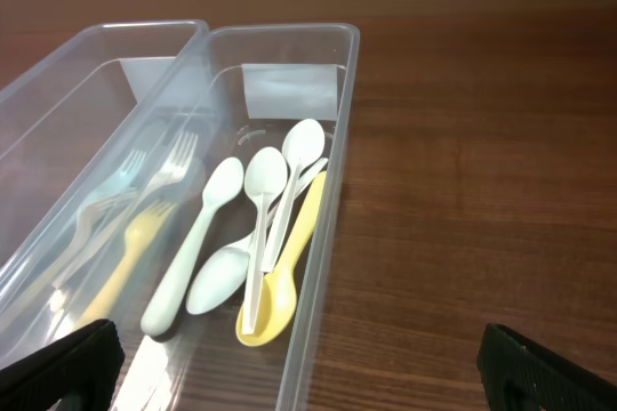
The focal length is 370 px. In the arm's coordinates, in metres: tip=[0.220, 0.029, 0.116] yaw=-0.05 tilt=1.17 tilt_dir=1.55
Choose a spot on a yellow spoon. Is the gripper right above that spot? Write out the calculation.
Yellow spoon: at (278, 296)
Spot straight below the gripper: below the image
Gap right in the image: about -0.024 m
Gap up in the image: about 0.075 m
Image right, in the arm's axes = (cos(yaw), sin(yaw)) = (cos(-0.05), sin(-0.05)) = (0.999, -0.050)
Image up, in the arm's axes = (-sin(yaw), cos(yaw)) = (0.050, 0.999)
Move = gap right * image right + gap up * image up = -0.024 * (0.999, -0.050) + 0.075 * (0.050, 0.999) = (-0.020, 0.076) m
New position = tip + move = (0.220, 0.029) + (-0.020, 0.076) = (0.200, 0.105) m
Distance to move = sqrt((-0.020)^2 + 0.076^2) = 0.079 m
Lined up (within 0.02 m)? 0.079 >= 0.02, so no
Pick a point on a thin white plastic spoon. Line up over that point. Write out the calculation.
Thin white plastic spoon: at (304, 144)
Spot straight below the gripper: below the image
Gap right in the image: about -0.007 m
Gap up in the image: about 0.220 m
Image right, in the arm's axes = (cos(yaw), sin(yaw)) = (cos(-0.05), sin(-0.05)) = (0.999, -0.050)
Image up, in the arm's axes = (-sin(yaw), cos(yaw)) = (0.050, 0.999)
Move = gap right * image right + gap up * image up = -0.007 * (0.999, -0.050) + 0.220 * (0.050, 0.999) = (0.004, 0.220) m
New position = tip + move = (0.220, 0.029) + (0.004, 0.220) = (0.224, 0.249) m
Distance to move = sqrt(0.004^2 + 0.220^2) = 0.220 m
Lined up already (within 0.02 m)? 0.220 >= 0.02, so no
